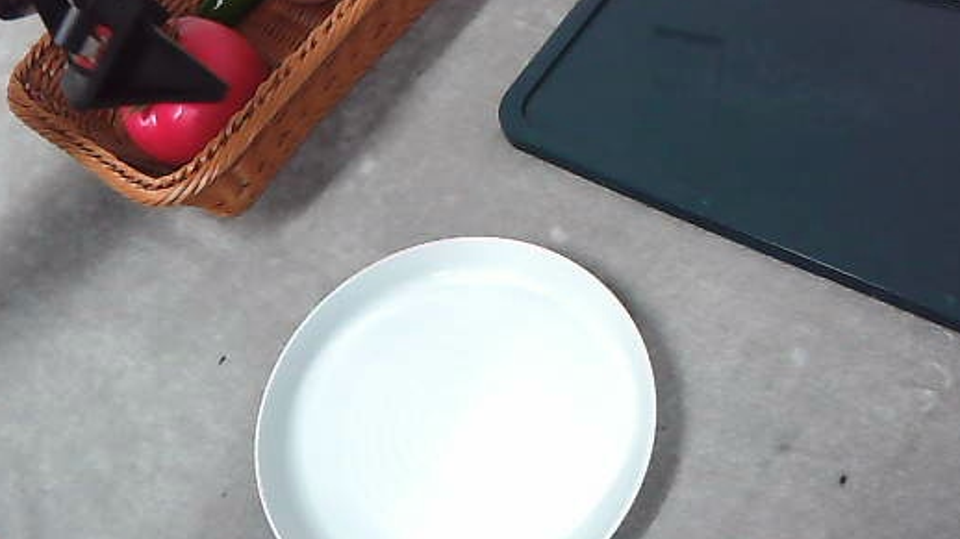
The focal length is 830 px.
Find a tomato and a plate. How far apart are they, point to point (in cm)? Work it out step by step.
Tomato: pixel (182, 113), depth ~ 45.2 cm
Plate: pixel (454, 426), depth ~ 38.4 cm
Offset across the image ~ 21.8 cm
Depth offset = 45.2 - 38.4 = 6.8 cm
Total distance = sqrt(offset across the image**2 + depth offset**2) = sqrt(21.8**2 + 6.8**2) = 22.8 cm
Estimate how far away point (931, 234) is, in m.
0.349
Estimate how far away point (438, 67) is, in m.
0.486
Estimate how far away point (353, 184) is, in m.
0.470
